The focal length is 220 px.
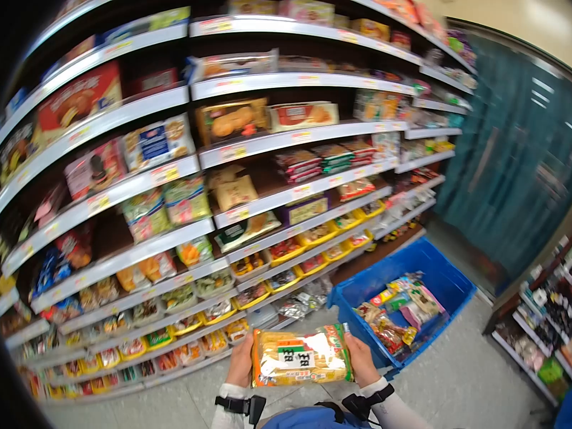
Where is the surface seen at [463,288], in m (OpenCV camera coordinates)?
(0.805, 0.341, 0.719)

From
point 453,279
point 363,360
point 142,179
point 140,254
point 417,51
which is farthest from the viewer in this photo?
point 453,279

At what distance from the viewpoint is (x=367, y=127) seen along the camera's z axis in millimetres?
736

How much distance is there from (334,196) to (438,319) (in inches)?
32.09

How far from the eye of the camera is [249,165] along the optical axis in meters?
0.831

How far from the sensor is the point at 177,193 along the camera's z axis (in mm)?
589

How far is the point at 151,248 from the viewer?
1.775 ft

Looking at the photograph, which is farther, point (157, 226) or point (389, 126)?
point (389, 126)

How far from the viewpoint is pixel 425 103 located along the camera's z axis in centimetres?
80.4

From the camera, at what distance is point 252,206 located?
26.58 inches

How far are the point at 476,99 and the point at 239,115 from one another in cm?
165.6

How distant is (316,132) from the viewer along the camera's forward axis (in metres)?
0.630

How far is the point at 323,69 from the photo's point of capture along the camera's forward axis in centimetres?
61.3

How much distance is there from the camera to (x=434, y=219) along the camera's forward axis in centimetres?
168.4

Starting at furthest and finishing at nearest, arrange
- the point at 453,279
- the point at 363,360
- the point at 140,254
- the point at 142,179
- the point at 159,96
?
the point at 453,279 > the point at 140,254 > the point at 142,179 > the point at 159,96 > the point at 363,360

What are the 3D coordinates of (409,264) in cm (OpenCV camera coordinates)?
(64.6, 26.4, 100.7)

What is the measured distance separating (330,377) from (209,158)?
0.554 m

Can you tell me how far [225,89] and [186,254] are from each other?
1.559 ft

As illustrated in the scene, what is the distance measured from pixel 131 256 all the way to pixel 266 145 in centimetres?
51.3

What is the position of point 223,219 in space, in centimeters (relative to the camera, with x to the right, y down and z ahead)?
(-18.7, 1.4, 63.8)

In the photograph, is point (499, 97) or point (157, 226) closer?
point (157, 226)

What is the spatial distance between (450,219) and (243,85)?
1912 millimetres
